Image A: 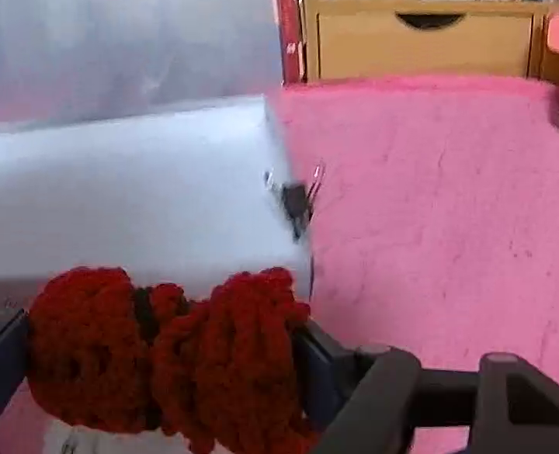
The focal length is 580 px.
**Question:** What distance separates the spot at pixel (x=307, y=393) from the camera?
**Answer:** The camera is 4.6 inches from the spot at pixel (x=307, y=393).

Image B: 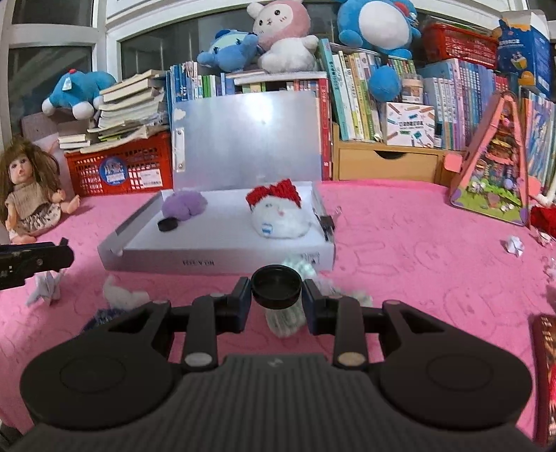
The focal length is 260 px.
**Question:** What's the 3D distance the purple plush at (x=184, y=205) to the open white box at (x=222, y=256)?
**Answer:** Approximately 7.4 inches.

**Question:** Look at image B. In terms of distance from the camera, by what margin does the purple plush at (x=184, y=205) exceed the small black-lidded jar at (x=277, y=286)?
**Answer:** The purple plush at (x=184, y=205) is 10.8 inches farther back.

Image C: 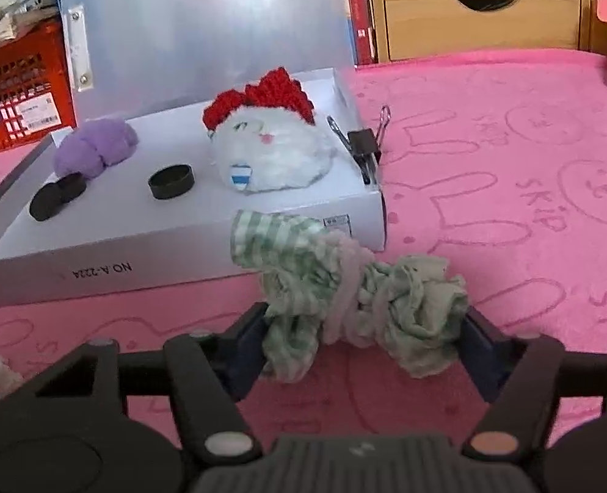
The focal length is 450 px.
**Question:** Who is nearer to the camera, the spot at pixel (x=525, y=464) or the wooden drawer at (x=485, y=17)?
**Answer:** the spot at pixel (x=525, y=464)

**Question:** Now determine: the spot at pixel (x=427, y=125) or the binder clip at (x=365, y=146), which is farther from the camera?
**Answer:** That's the spot at pixel (x=427, y=125).

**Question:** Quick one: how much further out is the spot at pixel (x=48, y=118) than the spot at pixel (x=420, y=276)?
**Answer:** Just about 14.8 inches.

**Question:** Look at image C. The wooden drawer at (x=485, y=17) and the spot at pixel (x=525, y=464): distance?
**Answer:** ~19.3 inches

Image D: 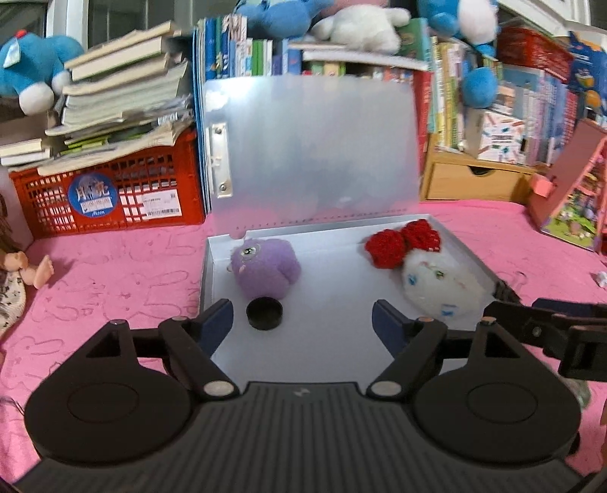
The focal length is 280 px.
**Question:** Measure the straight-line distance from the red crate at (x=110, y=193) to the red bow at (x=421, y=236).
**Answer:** Straight line: 17.5 inches.

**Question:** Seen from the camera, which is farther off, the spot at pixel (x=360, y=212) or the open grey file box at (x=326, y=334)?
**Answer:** That would be the spot at pixel (x=360, y=212).

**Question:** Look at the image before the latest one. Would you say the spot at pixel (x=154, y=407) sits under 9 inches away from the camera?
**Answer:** Yes.

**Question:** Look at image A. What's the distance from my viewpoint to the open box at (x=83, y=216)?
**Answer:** 15.4 inches from the camera.

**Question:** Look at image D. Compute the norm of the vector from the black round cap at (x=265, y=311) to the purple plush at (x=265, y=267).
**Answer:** It comes to 1.7 inches.

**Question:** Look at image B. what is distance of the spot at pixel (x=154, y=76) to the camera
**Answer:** Roughly 18.4 inches from the viewpoint.

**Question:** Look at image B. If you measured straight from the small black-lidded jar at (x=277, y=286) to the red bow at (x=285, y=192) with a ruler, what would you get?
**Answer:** Around 10.6 inches.

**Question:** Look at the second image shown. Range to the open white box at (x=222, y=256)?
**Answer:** Around 11.0 inches.

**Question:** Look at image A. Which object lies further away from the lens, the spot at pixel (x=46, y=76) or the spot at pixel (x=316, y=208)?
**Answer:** It's the spot at pixel (x=46, y=76).

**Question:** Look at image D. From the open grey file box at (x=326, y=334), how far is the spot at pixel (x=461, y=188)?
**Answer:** Somewhere around 15.3 inches.

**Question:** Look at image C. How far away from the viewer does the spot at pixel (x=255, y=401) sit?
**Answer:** I'd estimate 6.8 inches.

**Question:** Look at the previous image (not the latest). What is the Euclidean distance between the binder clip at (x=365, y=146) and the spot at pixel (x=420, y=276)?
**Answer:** Estimated: 5.4 inches.

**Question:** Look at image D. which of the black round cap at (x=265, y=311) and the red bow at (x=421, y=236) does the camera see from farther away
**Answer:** Probably the red bow.

